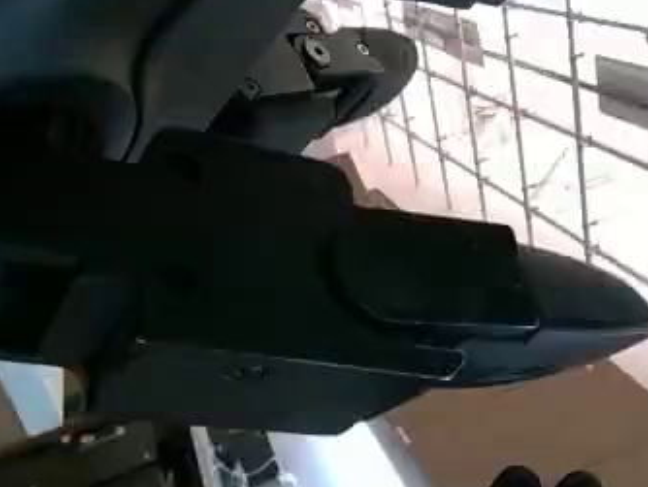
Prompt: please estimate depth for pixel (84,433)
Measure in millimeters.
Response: Approximately 3354 millimeters.

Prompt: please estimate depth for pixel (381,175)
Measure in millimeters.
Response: Approximately 5200 millimeters.

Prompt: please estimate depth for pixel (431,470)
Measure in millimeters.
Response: Approximately 2618 millimeters.

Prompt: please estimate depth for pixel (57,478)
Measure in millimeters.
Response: Approximately 3108 millimeters.

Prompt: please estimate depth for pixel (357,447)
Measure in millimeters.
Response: Approximately 3319 millimeters.

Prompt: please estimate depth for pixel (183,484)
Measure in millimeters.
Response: Approximately 3046 millimeters.

